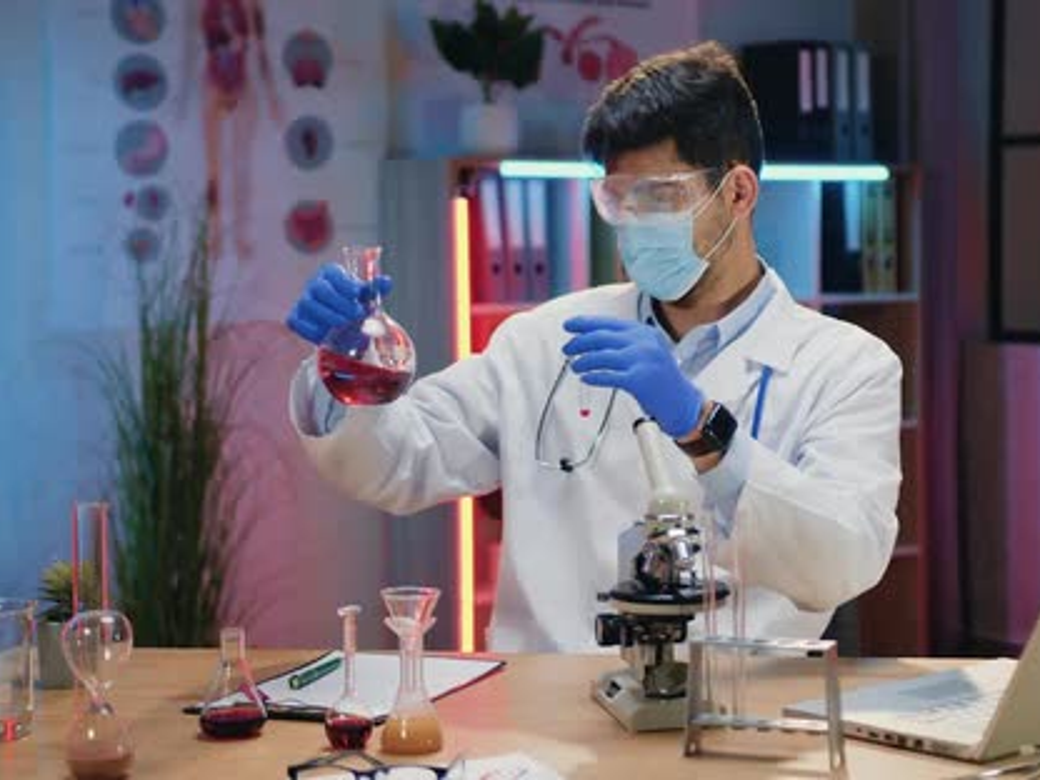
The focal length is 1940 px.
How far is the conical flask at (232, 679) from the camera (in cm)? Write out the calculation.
Endpoints: (232, 627), (232, 739)
Actual span ≈ 12.1 cm
Span in pixels = 739 − 627 = 112 px
Depth = focal length × actual span ÷ span in pixels = 1940 × 12.1 ÷ 112 = 209.6 cm
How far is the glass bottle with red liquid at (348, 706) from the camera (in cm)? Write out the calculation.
Endpoints: (339, 607), (352, 752)
Actual span ≈ 15.3 cm
Span in pixels = √((352 − 339)² + (752 − 607)²) = 146 px
Depth = focal length × actual span ÷ span in pixels = 1940 × 15.3 ÷ 146 = 203.3 cm
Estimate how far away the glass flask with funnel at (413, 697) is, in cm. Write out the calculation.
Endpoints: (412, 586), (410, 756)
Actual span ≈ 17.8 cm
Span in pixels = √((412 − 410)² + (756 − 586)²) = 170 px
Depth = focal length × actual span ÷ span in pixels = 1940 × 17.8 ÷ 170 = 203.1 cm
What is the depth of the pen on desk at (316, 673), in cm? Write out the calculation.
Endpoints: (283, 680), (343, 659)
Actual span ≈ 7.6 cm
Span in pixels = √((343 − 283)² + (680 − 659)²) = 64 px
Depth = focal length × actual span ÷ span in pixels = 1940 × 7.6 ÷ 64 = 230.4 cm
